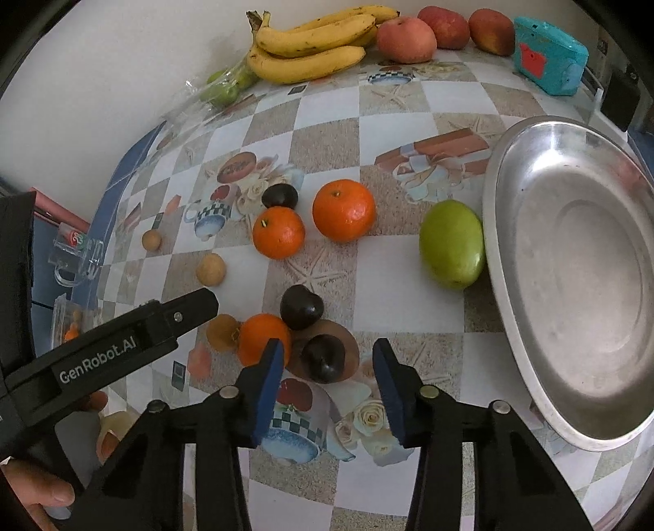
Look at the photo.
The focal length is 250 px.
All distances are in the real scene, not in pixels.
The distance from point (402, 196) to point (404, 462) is 0.173 m.
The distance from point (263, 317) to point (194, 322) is 0.041 m.
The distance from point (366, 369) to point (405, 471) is 0.072 m.
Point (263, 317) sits 0.142 m from the camera.
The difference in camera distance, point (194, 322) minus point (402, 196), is -0.037 m.
